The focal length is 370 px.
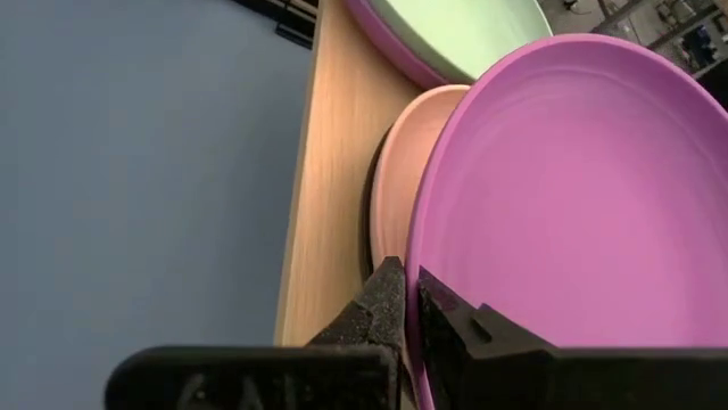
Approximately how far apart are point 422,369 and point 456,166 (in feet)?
0.23

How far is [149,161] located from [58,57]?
97 mm

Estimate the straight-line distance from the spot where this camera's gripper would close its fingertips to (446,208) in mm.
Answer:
32

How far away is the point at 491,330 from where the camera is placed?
63mm

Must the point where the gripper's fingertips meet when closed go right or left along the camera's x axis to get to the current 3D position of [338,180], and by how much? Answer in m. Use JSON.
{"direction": "left", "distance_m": 0.023}

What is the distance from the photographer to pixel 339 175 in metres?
0.17

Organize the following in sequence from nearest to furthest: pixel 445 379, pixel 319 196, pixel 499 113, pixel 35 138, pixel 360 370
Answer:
pixel 360 370 → pixel 445 379 → pixel 499 113 → pixel 319 196 → pixel 35 138

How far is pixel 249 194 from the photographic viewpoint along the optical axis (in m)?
0.30

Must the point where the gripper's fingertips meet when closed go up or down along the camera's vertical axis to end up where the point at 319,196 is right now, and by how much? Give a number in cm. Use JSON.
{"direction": "up", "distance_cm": 2.3}

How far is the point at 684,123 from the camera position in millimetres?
162

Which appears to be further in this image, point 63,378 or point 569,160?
point 63,378

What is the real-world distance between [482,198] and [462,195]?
1.0cm

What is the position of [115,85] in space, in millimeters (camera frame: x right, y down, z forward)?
(-190, -92, 277)

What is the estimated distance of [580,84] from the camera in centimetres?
15.1

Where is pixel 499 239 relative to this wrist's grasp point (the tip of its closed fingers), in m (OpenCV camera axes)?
(0.041, -0.006, 0.032)

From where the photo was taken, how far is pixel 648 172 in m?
0.16

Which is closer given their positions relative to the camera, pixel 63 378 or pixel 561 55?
pixel 561 55

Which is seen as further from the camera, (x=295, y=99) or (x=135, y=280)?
(x=295, y=99)

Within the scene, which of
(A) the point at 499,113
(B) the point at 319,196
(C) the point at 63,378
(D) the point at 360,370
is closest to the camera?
(D) the point at 360,370

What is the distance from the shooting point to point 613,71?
5.98 inches

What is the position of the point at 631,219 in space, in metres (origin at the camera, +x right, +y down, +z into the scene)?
(0.118, 0.005, 0.162)

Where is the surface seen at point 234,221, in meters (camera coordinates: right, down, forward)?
(-0.102, 0.011, 0.288)

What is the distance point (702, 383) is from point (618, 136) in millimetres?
155

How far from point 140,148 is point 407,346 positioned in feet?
0.86

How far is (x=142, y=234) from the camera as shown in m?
0.25

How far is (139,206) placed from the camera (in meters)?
0.26

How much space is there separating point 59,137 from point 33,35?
8.1 centimetres
